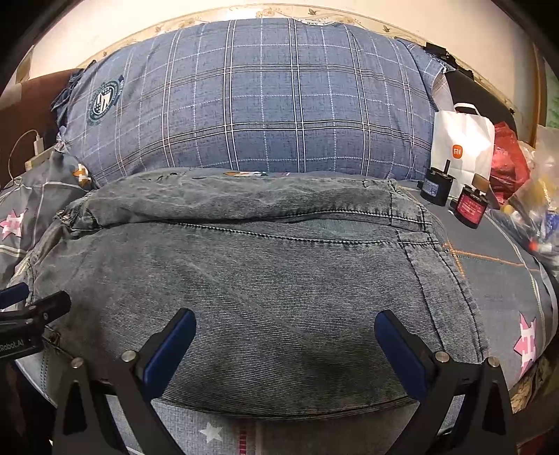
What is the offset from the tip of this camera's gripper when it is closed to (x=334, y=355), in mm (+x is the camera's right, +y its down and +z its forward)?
(36, 42, 7)

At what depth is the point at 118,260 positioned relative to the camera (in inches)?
7.52

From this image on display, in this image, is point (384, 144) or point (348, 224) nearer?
point (348, 224)

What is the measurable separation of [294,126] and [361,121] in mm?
160

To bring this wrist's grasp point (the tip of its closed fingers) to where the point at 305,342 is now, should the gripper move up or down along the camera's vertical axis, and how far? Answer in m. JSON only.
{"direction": "down", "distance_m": 0.034}

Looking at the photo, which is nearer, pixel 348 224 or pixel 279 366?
pixel 279 366

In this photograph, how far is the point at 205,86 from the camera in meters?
0.379

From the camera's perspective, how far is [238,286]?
0.180 meters

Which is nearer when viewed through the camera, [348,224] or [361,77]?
[348,224]

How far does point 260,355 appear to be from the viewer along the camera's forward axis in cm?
13.6

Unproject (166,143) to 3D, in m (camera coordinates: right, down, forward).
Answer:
(-0.284, -0.249, 0.430)

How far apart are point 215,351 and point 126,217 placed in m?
0.239

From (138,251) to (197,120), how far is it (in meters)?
0.364

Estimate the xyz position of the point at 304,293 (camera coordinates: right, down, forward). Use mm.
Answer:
(19, 41, 178)

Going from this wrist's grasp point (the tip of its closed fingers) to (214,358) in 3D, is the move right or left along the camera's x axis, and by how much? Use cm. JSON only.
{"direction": "left", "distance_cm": 4.9}

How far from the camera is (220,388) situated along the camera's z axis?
0.376 feet

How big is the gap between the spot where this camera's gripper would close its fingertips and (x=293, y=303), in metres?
0.043

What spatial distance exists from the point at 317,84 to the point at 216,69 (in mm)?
241

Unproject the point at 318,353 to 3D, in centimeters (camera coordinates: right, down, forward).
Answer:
(2.6, 7.7, 13.8)

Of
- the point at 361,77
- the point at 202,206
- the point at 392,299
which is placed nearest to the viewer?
the point at 392,299

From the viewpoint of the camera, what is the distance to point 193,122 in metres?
0.414

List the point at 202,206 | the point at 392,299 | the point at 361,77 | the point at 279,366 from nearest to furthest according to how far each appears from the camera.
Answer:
the point at 279,366 → the point at 392,299 → the point at 202,206 → the point at 361,77

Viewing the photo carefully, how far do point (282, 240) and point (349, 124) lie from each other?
37.1 centimetres

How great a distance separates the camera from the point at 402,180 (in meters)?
0.479

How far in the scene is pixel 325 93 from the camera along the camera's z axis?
1.291 feet

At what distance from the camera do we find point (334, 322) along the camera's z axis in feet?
0.513

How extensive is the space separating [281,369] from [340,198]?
0.656ft
